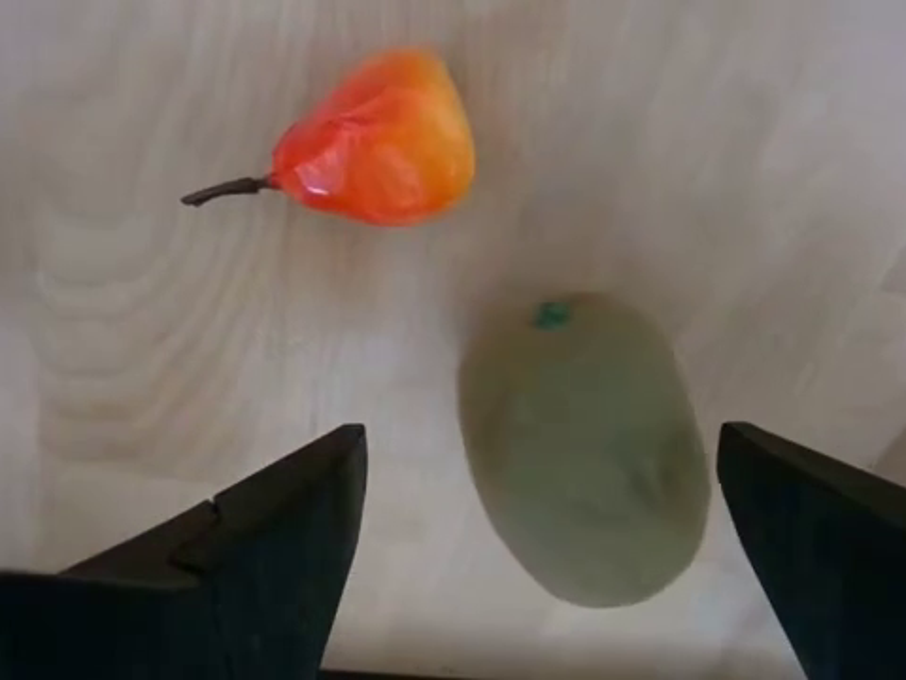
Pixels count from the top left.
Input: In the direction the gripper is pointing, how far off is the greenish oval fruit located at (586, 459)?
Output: Estimated 6 millimeters.
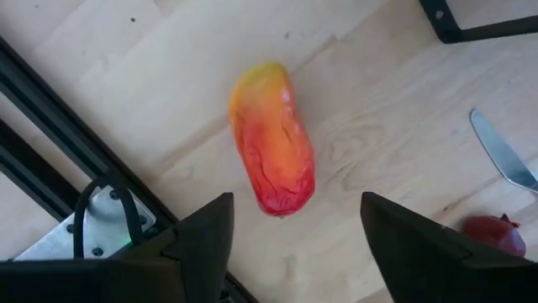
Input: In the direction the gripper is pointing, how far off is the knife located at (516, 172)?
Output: Estimated 134 millimeters.
